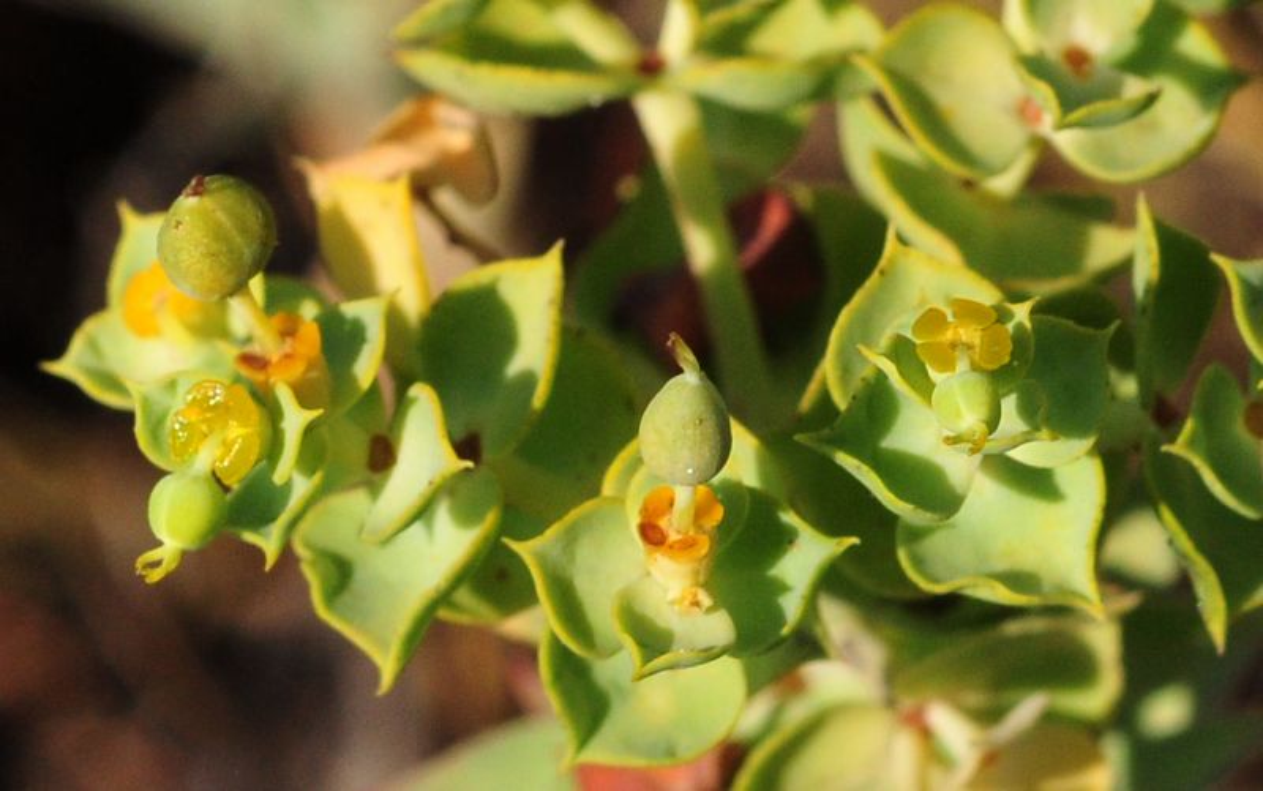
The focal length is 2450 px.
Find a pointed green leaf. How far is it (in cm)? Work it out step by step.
Pixel: (981, 215)
Edge pixels: (845, 149), (1107, 269)
Span in pixels = √((1107 − 845)² + (269 − 149)²) = 288 px
Real span ≈ 1.3 cm
Depth = focal length × real span ÷ span in pixels = 2450 × 1.3 ÷ 288 = 11.1 cm
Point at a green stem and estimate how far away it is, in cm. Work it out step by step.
Pixel: (708, 247)
Edge pixels: (660, 89), (761, 423)
Span in pixels = √((761 − 660)² + (423 − 89)²) = 349 px
Real span ≈ 1.7 cm
Depth = focal length × real span ÷ span in pixels = 2450 × 1.7 ÷ 349 = 11.9 cm
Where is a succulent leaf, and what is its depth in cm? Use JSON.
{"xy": [393, 566], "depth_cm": 10.1}
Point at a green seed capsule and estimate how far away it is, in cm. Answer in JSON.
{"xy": [685, 425], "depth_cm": 8.6}
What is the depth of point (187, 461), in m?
0.093
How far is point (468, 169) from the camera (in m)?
0.118
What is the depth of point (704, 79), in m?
0.111
